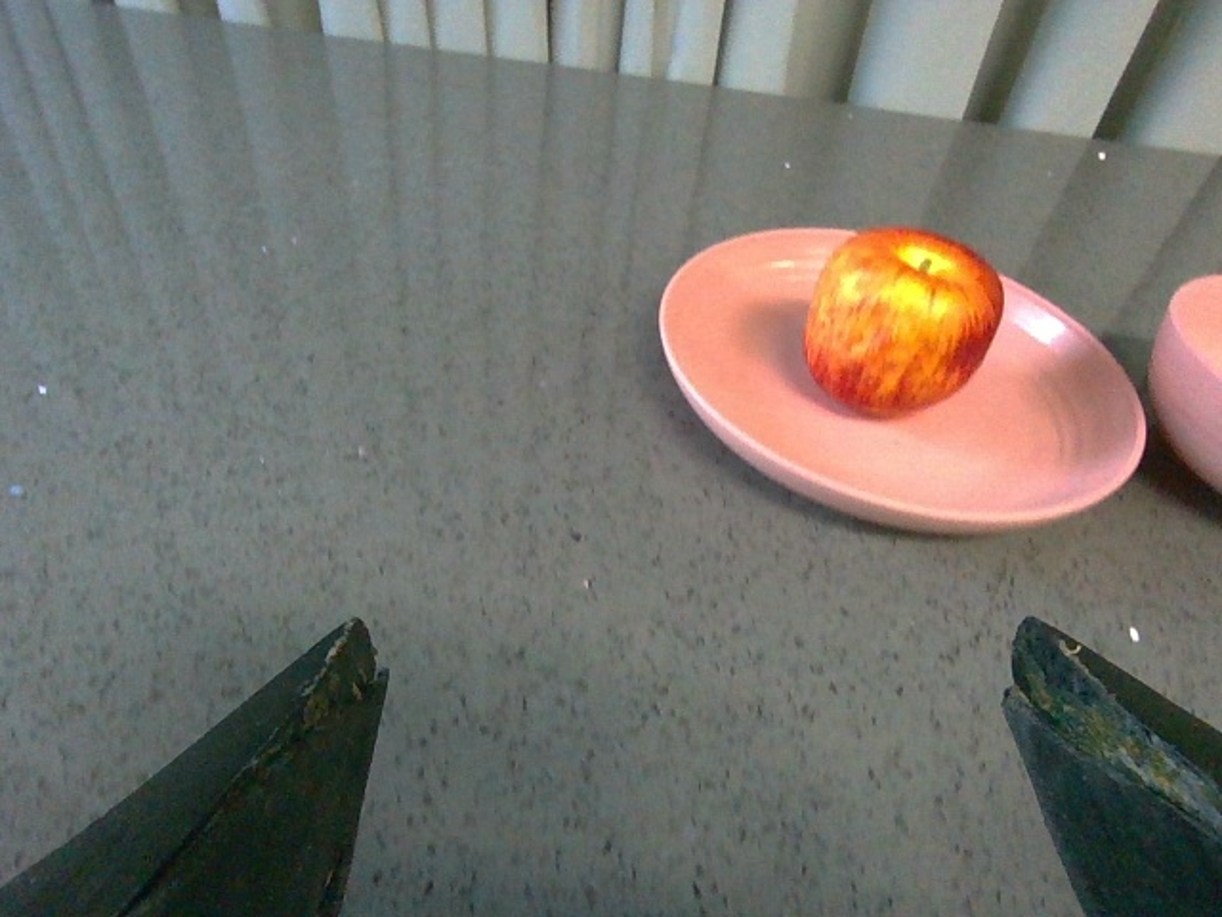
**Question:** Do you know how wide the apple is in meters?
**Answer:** about 0.067 m

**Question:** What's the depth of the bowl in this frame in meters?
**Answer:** about 0.277 m

